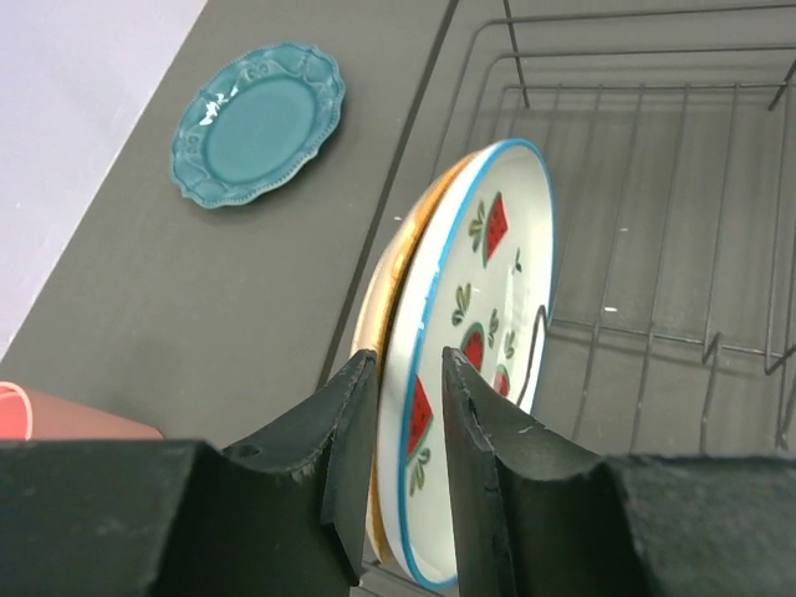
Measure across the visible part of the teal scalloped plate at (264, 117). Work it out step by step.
Actual span ~ 20.3 cm
Opposite edges: (182, 194), (327, 56)
Apparent span = sqrt((327 - 182)**2 + (194 - 56)**2) = 200 px
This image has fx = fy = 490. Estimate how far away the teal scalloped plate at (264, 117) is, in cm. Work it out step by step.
Distance = focal length * actual span / apparent span = 490 * 20.3 / 200 = 49.7 cm
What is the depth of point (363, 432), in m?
0.11
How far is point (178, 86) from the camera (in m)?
0.60
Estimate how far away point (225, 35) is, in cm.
60.5
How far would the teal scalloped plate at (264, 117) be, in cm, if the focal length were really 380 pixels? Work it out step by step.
Distance = focal length * actual span / apparent span = 380 * 20.3 / 200 = 38.6 cm
